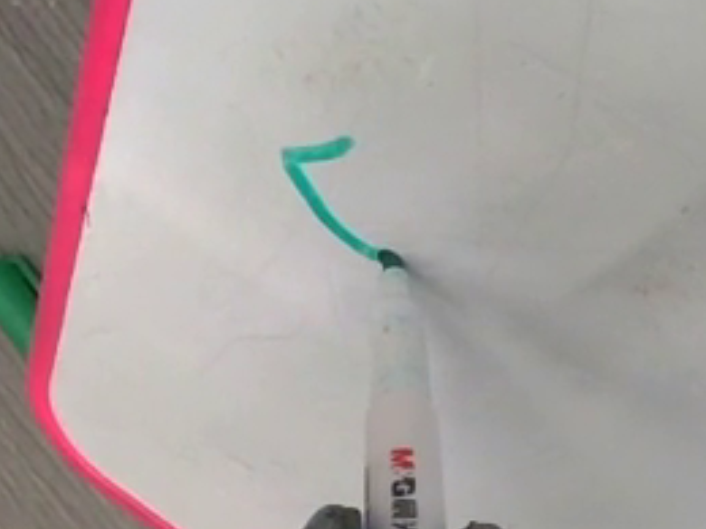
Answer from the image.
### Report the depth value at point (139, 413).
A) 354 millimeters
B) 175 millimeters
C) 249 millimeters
C) 249 millimeters

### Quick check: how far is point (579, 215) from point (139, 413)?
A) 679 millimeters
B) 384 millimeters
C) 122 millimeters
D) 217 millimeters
C) 122 millimeters

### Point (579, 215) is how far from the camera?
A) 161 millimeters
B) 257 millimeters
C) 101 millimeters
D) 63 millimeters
A) 161 millimeters

